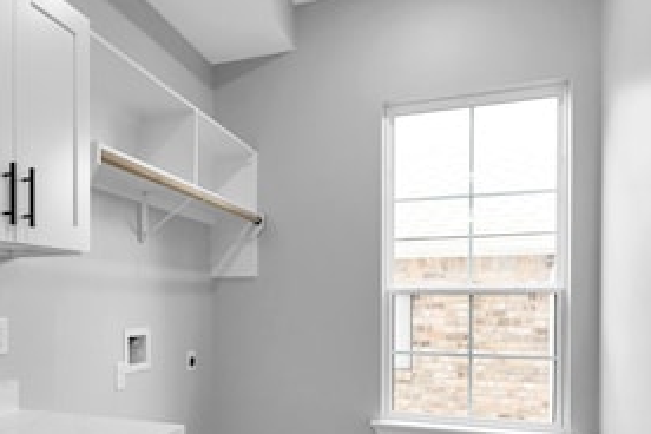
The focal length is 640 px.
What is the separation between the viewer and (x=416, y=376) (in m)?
3.84

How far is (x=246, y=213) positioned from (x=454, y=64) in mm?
1378

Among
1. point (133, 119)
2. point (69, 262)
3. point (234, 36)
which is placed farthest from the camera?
point (234, 36)

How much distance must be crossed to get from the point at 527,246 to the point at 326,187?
1.12 meters

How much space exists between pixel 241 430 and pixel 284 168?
1.66m

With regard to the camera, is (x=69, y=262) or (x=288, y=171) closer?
(x=69, y=262)

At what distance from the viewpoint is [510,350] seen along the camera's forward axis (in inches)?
148

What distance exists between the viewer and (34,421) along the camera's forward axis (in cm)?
191

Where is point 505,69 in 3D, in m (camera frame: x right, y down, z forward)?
(0.88, -0.74, 3.92)

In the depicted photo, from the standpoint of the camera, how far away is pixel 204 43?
12.9ft

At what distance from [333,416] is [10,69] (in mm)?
2799

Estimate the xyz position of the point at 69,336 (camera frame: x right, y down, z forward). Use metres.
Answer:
(-1.05, 0.48, 2.45)

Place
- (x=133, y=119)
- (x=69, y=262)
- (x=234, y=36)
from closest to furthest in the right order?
(x=69, y=262)
(x=133, y=119)
(x=234, y=36)

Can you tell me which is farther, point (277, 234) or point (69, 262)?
point (277, 234)

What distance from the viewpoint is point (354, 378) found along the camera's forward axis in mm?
3838

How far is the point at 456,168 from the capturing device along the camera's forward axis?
3960 millimetres

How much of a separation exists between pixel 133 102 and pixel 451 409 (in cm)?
240

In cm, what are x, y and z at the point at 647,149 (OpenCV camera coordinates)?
(113, -21, 282)

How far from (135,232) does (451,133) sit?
1.90m

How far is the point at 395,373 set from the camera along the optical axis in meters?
3.86

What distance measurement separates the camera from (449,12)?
4017mm

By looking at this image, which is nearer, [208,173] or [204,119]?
[204,119]

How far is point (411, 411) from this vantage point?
12.5 ft
